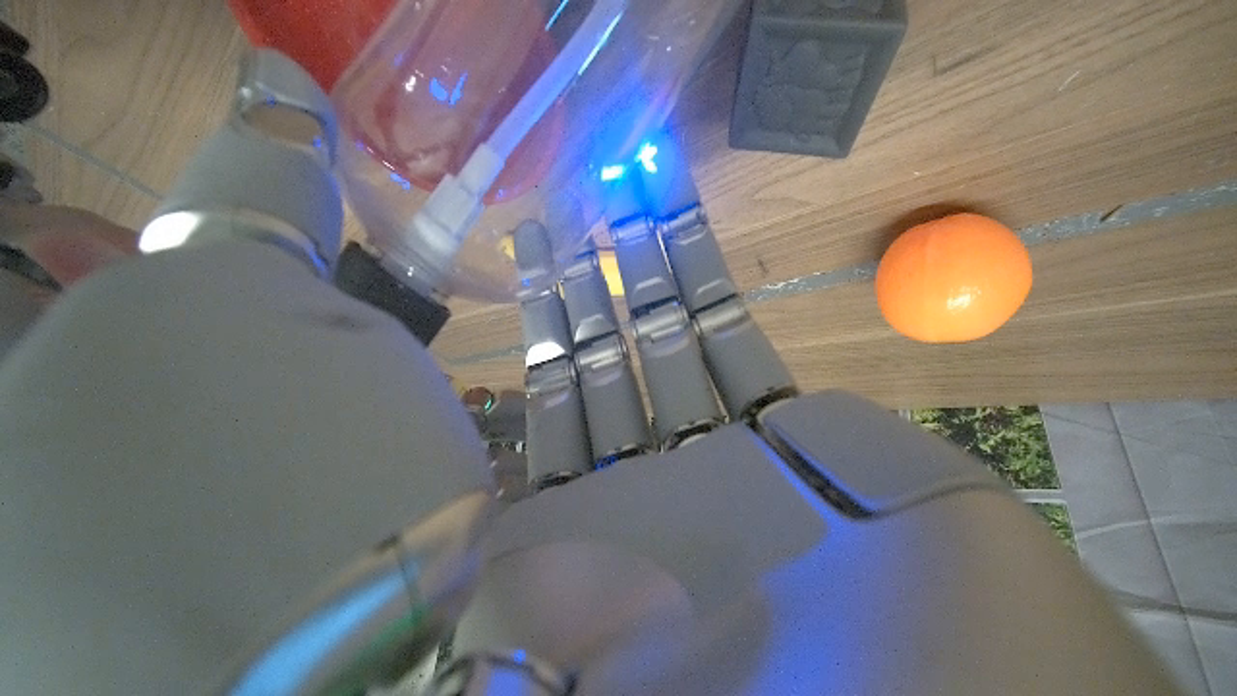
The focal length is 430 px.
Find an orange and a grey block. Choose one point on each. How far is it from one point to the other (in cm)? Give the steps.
Orange: pixel (955, 263), depth ≈ 24.8 cm
Grey block: pixel (822, 41), depth ≈ 16.5 cm
Gap across the image ≈ 13.3 cm
Depth gap = 24.8 − 16.5 = 8.3 cm
Total distance = √(gap across the image² + depth gap²) = √(13.3² + 8.3²) = 15.7 cm
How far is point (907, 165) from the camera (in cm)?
25.6
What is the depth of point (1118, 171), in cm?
23.2
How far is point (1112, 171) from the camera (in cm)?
23.3
